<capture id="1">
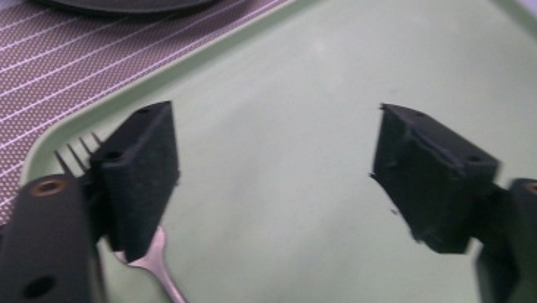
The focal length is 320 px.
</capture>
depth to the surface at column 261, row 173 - 0.170m
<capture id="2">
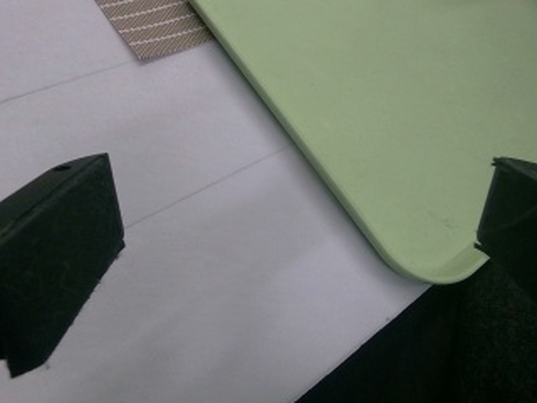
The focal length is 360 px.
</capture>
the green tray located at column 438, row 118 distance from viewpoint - 0.235m
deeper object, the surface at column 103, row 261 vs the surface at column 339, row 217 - the surface at column 339, row 217
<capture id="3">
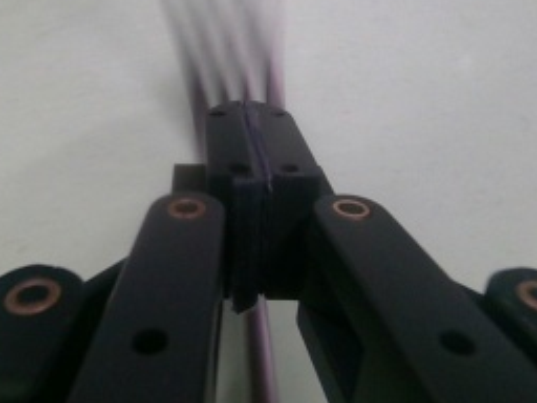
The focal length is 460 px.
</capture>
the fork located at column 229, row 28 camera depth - 0.121m
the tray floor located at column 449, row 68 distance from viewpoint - 0.140m
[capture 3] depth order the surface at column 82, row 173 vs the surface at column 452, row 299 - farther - the surface at column 82, row 173
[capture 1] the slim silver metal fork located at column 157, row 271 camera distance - 0.138m
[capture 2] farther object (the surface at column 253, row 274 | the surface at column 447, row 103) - the surface at column 447, row 103
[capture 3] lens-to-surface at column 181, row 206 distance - 0.080m
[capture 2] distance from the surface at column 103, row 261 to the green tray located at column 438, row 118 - 0.225m
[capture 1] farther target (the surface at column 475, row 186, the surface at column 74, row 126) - the surface at column 74, row 126
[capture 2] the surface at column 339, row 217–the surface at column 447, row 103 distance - 0.122m
